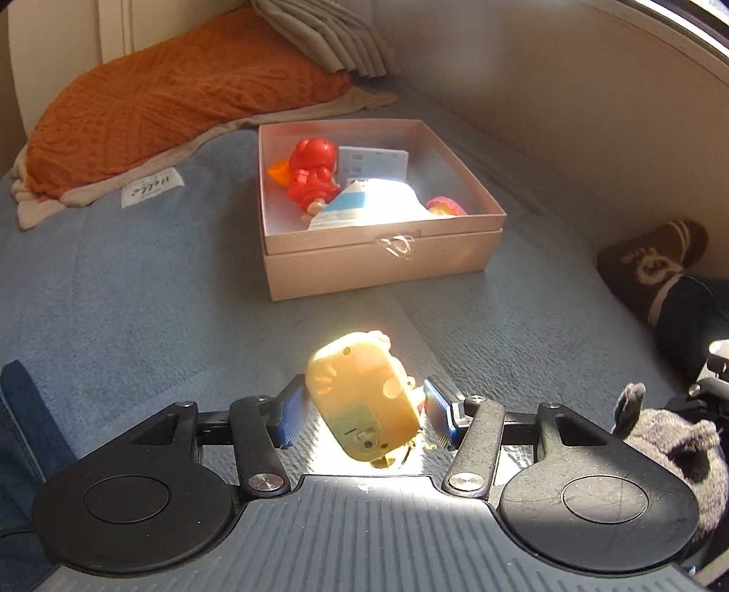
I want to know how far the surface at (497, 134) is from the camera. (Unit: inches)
20.2
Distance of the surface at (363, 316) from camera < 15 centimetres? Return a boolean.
False
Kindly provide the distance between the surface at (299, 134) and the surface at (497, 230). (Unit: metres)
0.235
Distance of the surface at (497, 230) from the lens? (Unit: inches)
10.8
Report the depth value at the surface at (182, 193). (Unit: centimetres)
35.4
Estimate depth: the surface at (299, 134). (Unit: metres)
0.342
